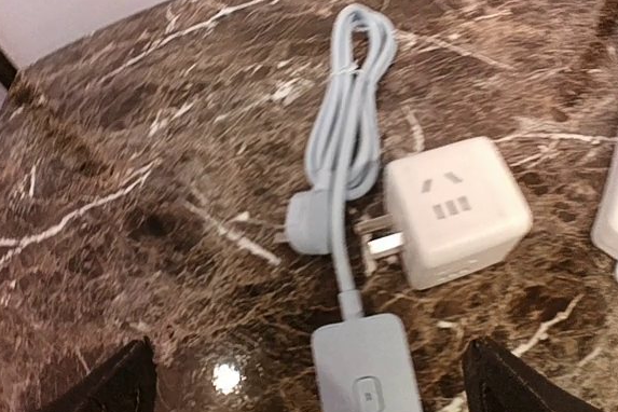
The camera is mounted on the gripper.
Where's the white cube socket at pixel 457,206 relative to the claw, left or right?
right

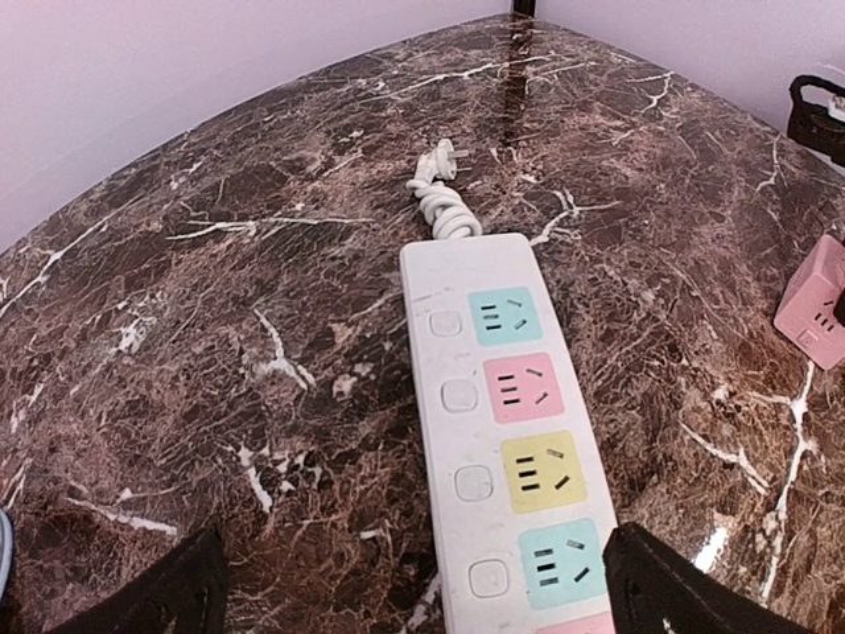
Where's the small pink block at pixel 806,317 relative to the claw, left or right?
right

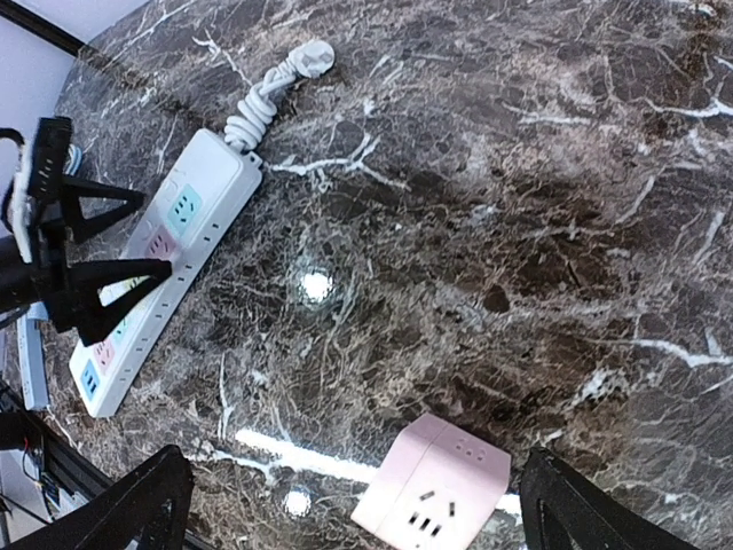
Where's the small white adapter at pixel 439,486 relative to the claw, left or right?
right

